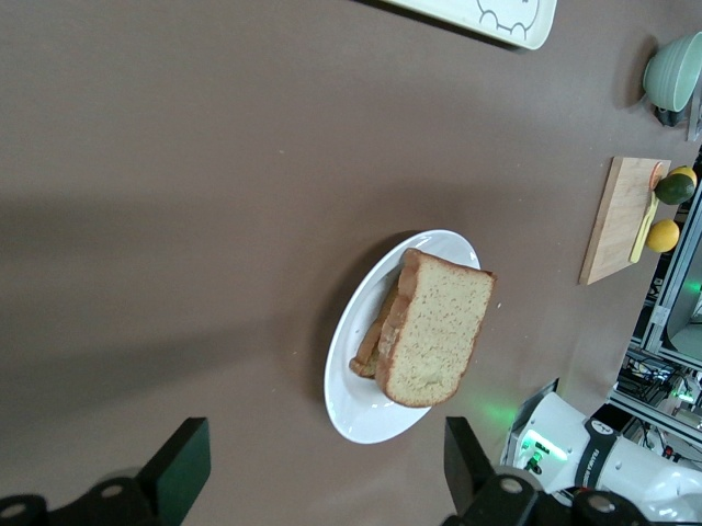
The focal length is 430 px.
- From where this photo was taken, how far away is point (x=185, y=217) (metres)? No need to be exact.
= 0.26
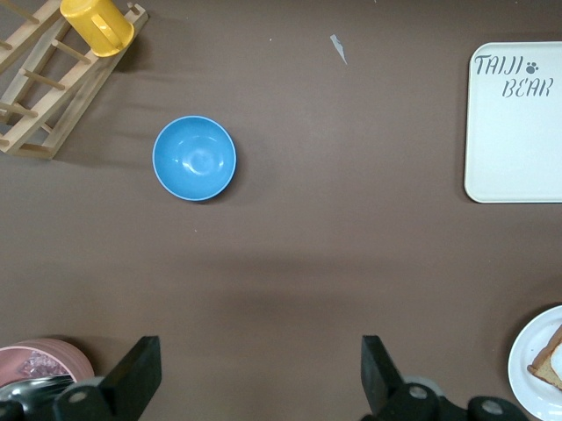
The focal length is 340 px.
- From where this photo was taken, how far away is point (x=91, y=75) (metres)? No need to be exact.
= 0.56
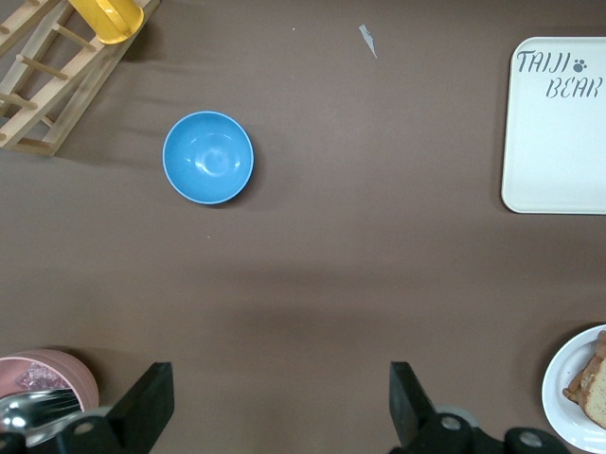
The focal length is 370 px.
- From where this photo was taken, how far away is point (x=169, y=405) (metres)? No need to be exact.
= 0.15
